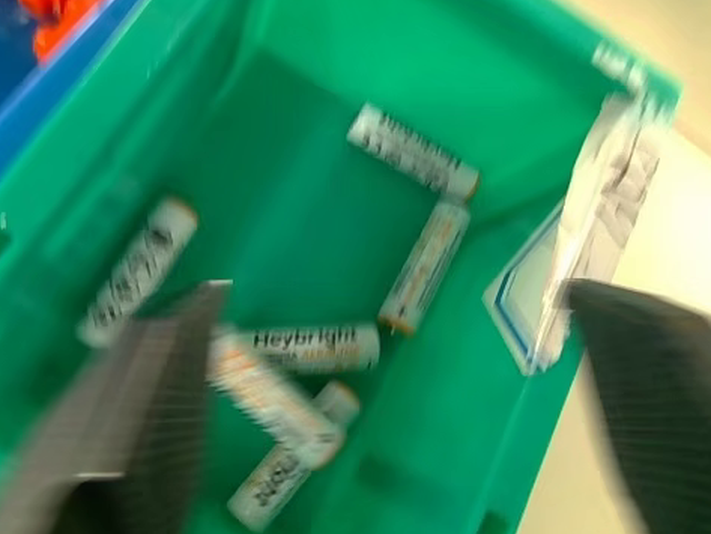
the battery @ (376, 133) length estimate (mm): 55
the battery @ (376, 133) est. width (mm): 15
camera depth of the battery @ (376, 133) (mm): 227
